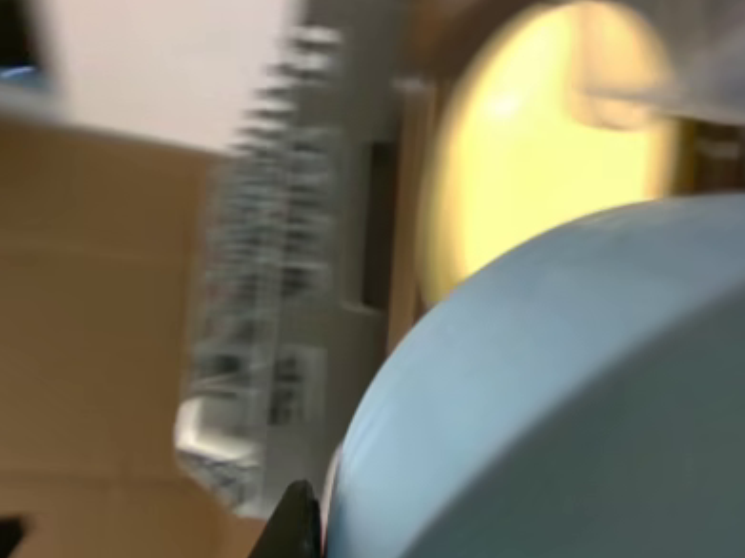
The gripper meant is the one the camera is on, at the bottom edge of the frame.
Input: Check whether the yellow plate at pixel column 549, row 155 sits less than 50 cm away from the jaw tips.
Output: Yep.
